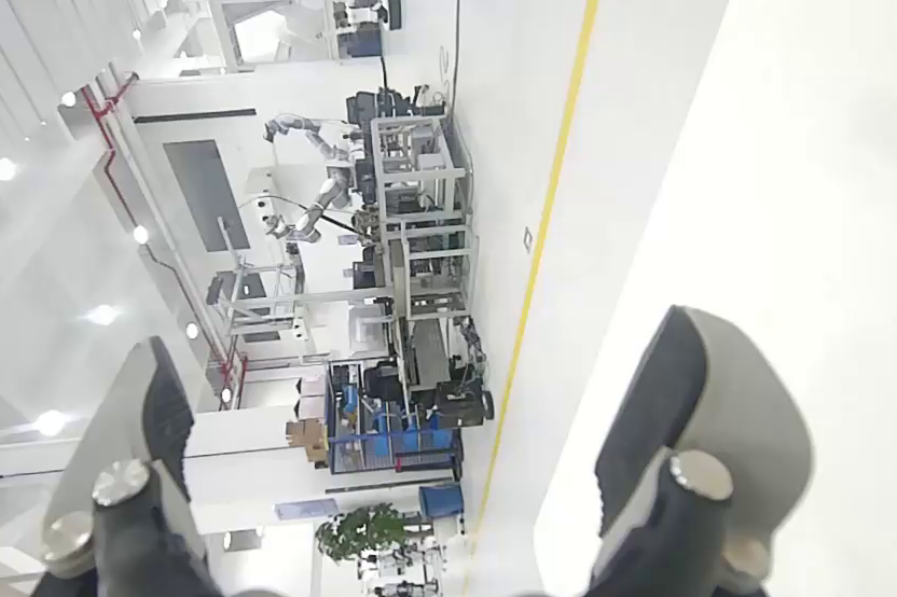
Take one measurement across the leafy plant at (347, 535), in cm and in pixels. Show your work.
True size ≈ 114.3 cm
Opposite edges: (317, 545), (402, 518)
Apparent size = √((402 − 317)² + (545 − 518)²) = 89 px
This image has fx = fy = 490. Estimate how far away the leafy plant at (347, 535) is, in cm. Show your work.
Depth = focal length × true size ÷ apparent size = 490 × 114.3 ÷ 89 = 629.3 cm
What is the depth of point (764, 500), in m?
0.08
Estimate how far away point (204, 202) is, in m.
6.52
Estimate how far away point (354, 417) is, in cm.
579.0
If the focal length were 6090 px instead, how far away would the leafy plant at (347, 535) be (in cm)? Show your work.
Depth = focal length × true size ÷ apparent size = 6090 × 114.3 ÷ 89 = 7821.2 cm
